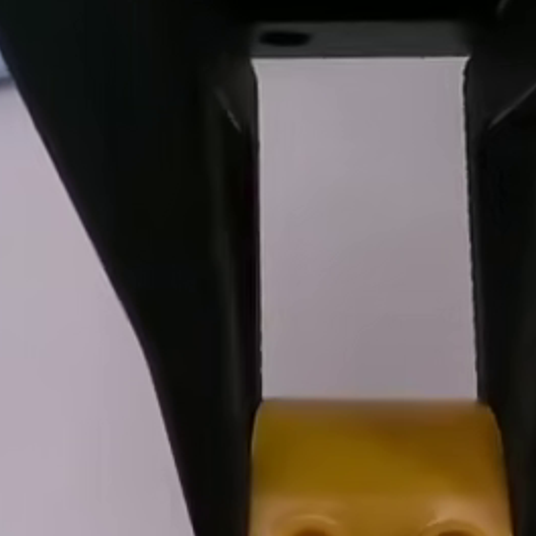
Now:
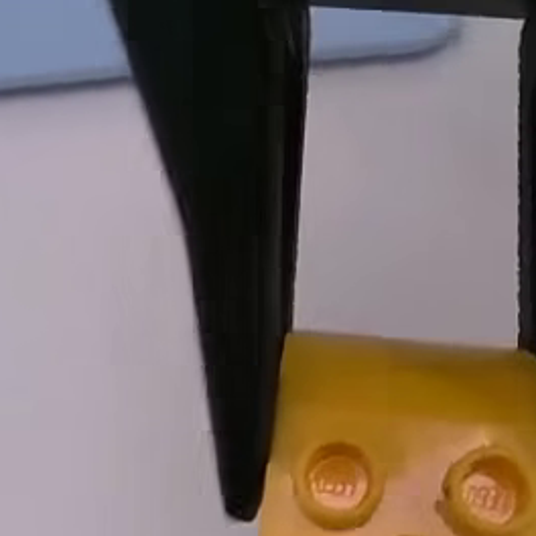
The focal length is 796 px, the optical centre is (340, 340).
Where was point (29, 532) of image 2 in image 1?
[23, 529]
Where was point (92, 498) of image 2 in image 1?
[82, 492]
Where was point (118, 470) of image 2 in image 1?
[105, 463]
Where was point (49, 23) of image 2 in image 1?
hidden
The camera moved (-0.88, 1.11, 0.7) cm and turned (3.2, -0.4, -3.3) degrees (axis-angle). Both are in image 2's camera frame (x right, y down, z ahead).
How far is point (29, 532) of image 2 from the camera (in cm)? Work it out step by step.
Match in image 1: (23, 529)
Lens distortion: small
Without the rotation = (23, 529) rotated by (-3.2, 0.4, 3.3) degrees = (13, 557)
Parallax in y = 557 - 532 = 25 px
Pixels from centre = 557 - 340 = 217 px
Depth = (focal length × move down - pixels from centre × move ahead) / parallax = (796 × 1.11 - 217 × 0.7) / 25 = (883.56 - 151.9) / 25 = 731.66 / 25 = 29.3 cm
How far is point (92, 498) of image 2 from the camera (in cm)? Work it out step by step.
Match in image 1: (82, 492)
Lens distortion: small
Without the rotation = (82, 492) rotated by (-3.2, 0.4, 3.3) degrees = (75, 523)
Parallax in y = 523 - 498 = 25 px
Pixels from centre = 523 - 340 = 183 px
Depth = (focal length × move down - pixels from centre × move ahead) / parallax = (796 × 1.11 - 183 × 0.7) / 25 = (883.56 - 128.1) / 25 = 755.46 / 25 = 30.2 cm
